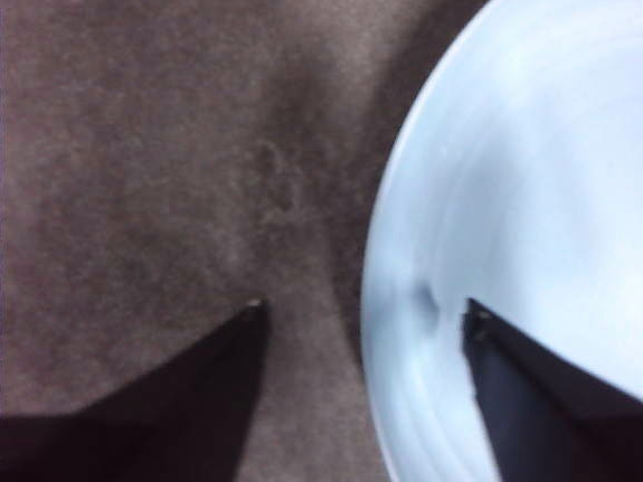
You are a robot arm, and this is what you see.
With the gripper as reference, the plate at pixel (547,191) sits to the right.
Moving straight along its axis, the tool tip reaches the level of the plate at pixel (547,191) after 2.6 centimeters.
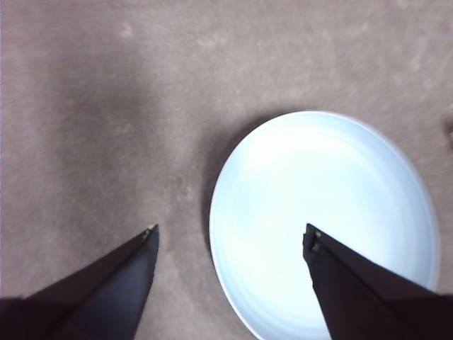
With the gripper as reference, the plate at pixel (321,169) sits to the right.
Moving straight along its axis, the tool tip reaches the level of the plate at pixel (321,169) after 16.1 centimeters.
